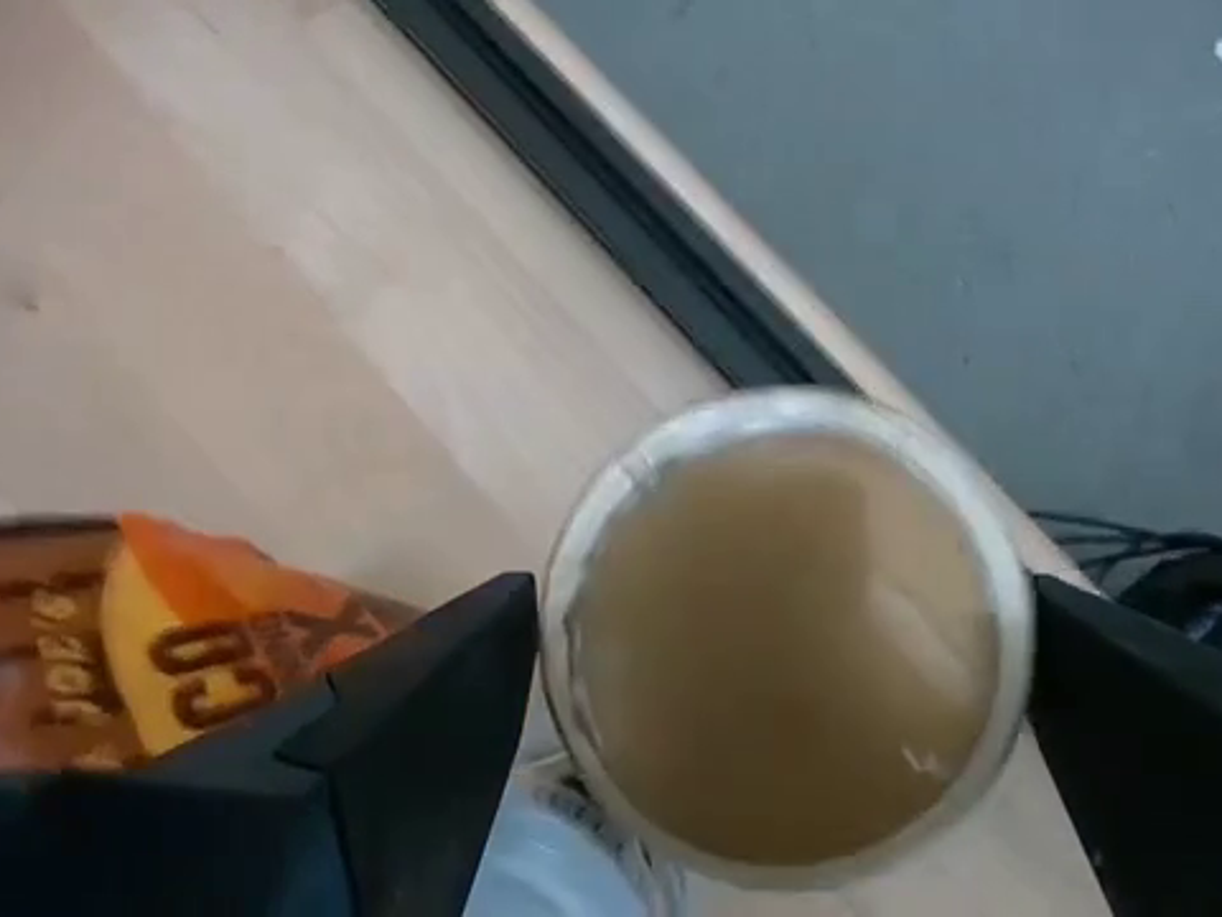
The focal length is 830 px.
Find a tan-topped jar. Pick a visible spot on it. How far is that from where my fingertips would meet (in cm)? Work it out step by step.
Where the fingertips would meet: at (776, 604), depth ≈ 10.9 cm
Tan-topped jar: at (785, 648), depth ≈ 9.6 cm
Ahead = object depth - fingertip depth = 9.6 - 10.9 = -1.3 cm
Right of the fingertips ≈ 0.0 cm
Down from the fingertips ≈ 0.3 cm
Distance = sqrt(ahead^2 + right^2 + down^2) = sqrt((-1.3)^2 + 0.0^2 + 0.3^2) = 1.3 cm
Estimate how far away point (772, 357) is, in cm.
19.7
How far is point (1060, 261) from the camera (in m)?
1.000
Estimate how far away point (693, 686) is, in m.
0.097
